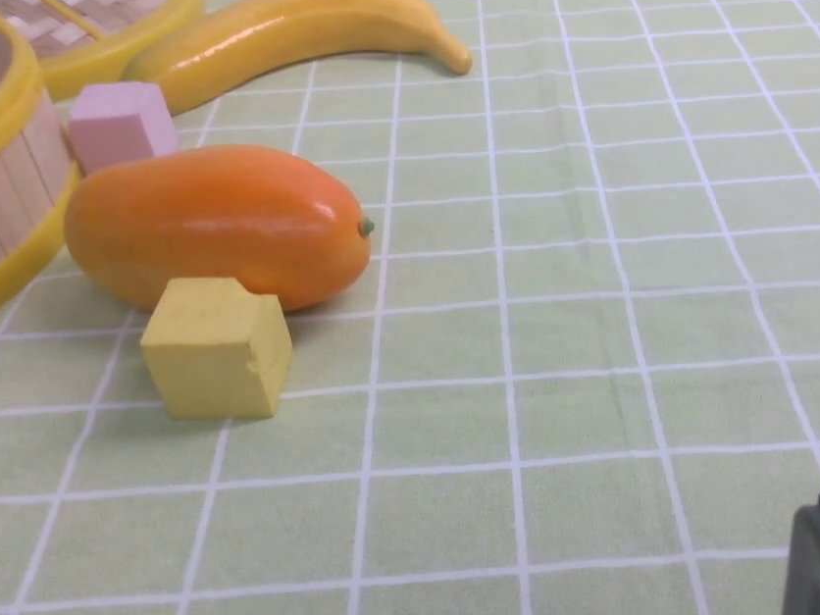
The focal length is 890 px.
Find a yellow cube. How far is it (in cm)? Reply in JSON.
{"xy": [217, 348], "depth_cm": 29.4}
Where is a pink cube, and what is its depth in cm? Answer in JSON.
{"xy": [122, 126], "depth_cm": 41.0}
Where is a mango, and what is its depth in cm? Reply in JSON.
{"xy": [217, 223], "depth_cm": 31.7}
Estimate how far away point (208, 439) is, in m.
0.311
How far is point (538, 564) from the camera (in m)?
0.268
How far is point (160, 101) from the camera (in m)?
0.435
